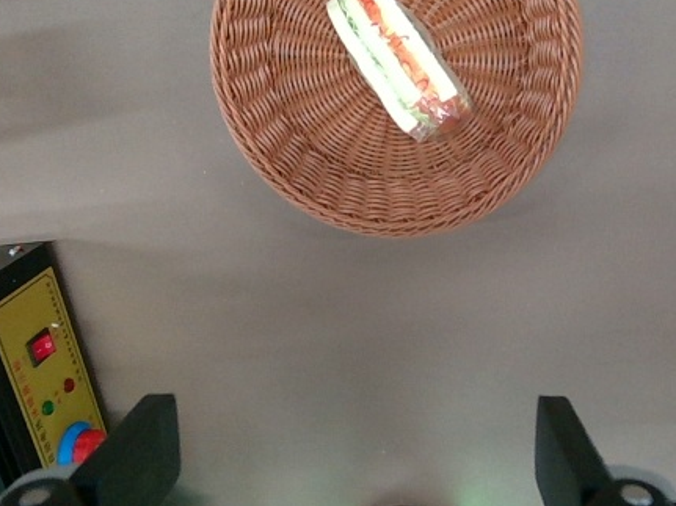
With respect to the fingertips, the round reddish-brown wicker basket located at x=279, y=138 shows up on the left side of the frame.
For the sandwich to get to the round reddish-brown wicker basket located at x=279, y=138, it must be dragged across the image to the left.
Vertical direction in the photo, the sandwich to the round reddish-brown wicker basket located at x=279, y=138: down.
